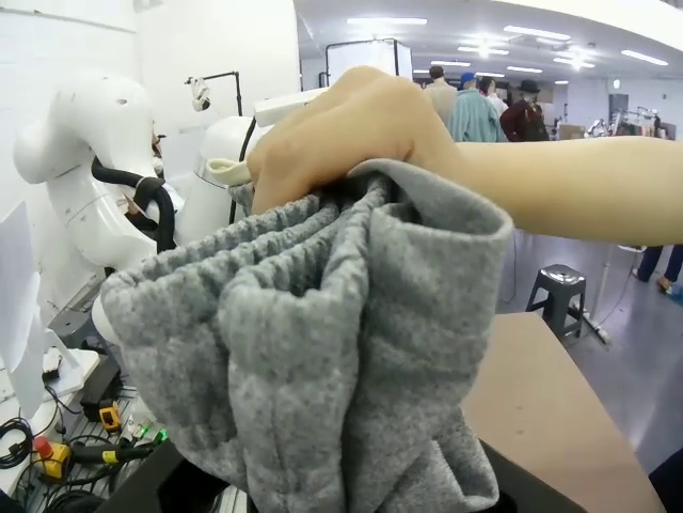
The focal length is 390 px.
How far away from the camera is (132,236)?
0.635 meters

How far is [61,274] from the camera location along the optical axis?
2.652 m

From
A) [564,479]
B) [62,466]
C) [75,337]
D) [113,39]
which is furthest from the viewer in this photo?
[113,39]

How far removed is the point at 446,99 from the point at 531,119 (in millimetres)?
912

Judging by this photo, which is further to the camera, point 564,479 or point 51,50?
point 51,50

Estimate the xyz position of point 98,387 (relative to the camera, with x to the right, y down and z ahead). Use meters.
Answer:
(-0.609, 0.299, 0.805)

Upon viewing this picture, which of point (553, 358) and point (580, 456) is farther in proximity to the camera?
point (553, 358)

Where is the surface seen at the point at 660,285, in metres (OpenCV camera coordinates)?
(2.759, 0.155, 2.533)

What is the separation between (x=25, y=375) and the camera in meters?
0.560

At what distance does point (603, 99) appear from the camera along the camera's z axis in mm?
5043

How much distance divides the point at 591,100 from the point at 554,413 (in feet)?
22.014

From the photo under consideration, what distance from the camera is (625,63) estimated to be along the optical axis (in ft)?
14.626

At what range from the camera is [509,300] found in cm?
264.7

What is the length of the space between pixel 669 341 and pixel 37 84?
4.983 metres

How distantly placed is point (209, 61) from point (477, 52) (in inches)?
168.22

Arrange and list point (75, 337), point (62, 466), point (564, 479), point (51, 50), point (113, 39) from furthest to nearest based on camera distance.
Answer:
point (113, 39) > point (51, 50) > point (75, 337) > point (62, 466) > point (564, 479)

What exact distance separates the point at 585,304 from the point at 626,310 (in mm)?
350

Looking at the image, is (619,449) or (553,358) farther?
(553,358)

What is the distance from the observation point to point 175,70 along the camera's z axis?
341.9 centimetres

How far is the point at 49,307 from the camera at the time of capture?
2.478 metres

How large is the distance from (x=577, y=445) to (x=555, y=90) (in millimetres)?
6551

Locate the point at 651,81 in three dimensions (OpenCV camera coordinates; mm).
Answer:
(5067, -3039, 4284)

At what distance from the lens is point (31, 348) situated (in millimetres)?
632
